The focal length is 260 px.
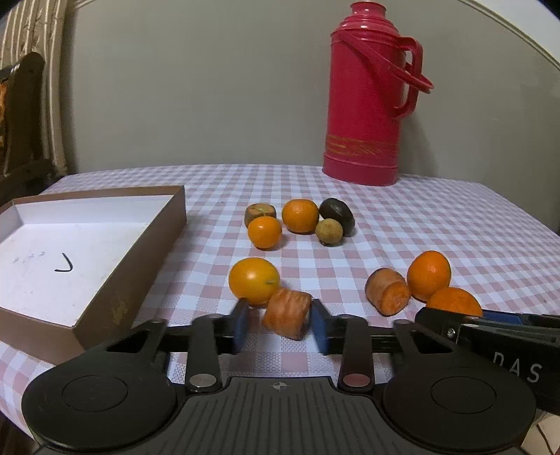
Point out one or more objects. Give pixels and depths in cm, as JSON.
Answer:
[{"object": "yellow-orange fruit", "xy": [254, 284], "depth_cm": 16.3}, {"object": "red thermos", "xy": [369, 95], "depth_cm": 36.6}, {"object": "dark fruit", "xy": [337, 211], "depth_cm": 25.2}, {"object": "tan longan", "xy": [329, 232], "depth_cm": 23.9}]

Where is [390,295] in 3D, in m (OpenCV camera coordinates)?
(0.072, 0.035, 0.157)

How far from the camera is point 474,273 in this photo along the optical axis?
0.687ft

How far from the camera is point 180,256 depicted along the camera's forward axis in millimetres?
227

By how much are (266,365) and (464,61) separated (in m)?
0.76

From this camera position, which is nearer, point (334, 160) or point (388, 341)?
point (388, 341)

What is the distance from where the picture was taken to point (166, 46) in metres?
0.43

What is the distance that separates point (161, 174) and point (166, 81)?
23.2cm

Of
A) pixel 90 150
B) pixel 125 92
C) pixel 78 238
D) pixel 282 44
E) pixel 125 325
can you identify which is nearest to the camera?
pixel 125 325

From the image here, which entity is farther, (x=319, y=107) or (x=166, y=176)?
(x=319, y=107)

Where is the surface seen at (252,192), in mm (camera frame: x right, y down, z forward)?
(-40, -70, 378)

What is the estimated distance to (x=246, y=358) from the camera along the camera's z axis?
0.452 feet

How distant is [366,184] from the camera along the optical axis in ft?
1.43

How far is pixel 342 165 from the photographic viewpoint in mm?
442

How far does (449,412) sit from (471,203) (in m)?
0.50

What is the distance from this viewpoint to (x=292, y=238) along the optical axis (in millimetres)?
262

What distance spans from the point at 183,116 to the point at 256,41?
23.5 centimetres

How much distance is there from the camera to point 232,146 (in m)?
0.55
